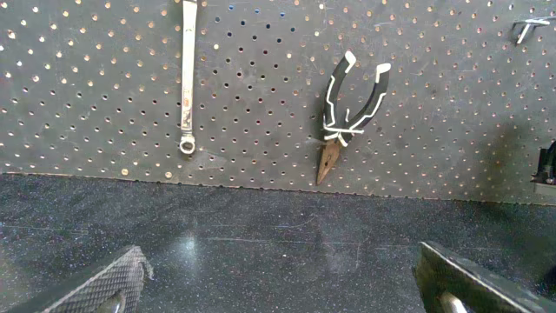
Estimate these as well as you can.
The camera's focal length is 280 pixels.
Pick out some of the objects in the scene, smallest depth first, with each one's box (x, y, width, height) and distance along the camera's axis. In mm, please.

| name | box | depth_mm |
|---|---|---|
| metal pegboard hook | [512, 17, 42, 28] | 304 |
| black needle-nose pliers | [316, 50, 75, 135] | 311 |
| silver combination wrench | [179, 0, 18, 155] | 336 |

